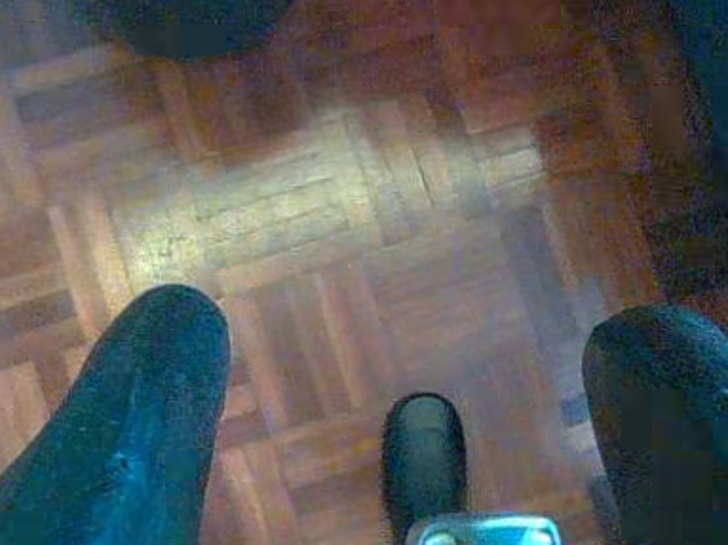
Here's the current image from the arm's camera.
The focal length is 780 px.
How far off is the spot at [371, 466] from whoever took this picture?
25.7 in

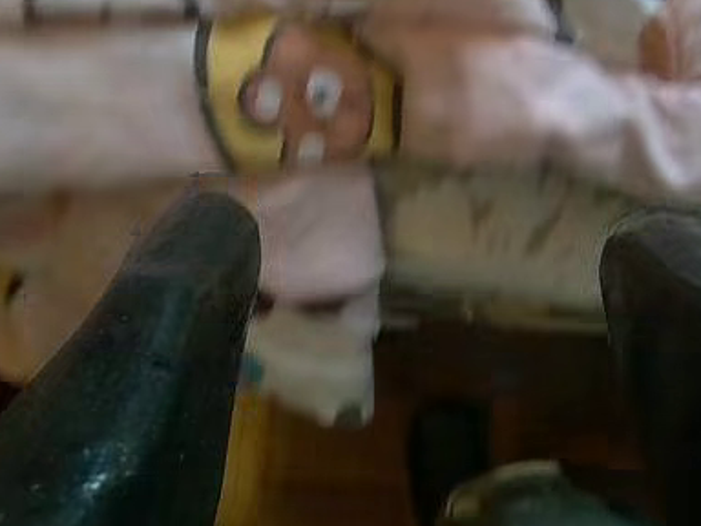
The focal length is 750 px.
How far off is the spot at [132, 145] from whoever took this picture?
8.0 in

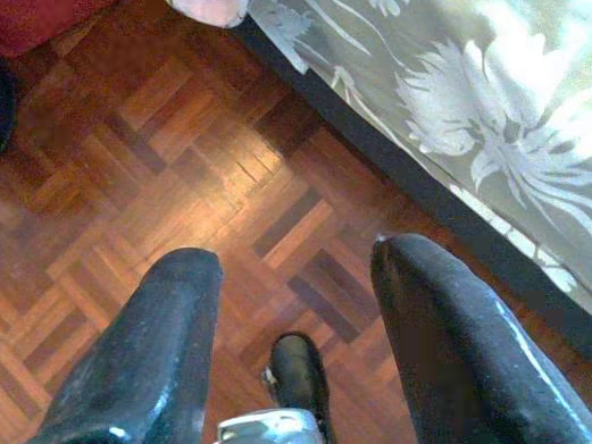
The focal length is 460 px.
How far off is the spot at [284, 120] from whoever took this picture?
26.5 in

